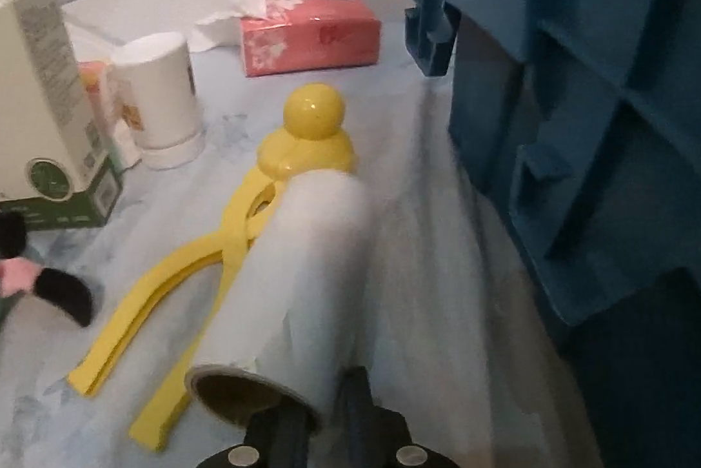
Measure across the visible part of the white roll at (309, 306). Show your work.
Physical span ≈ 4.3 cm
Endpoints: (236, 277), (357, 326)
Apparent span = √((357 − 236)² + (326 − 277)²) = 131 px
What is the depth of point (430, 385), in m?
0.150
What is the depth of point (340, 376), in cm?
11.8
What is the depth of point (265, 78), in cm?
29.6
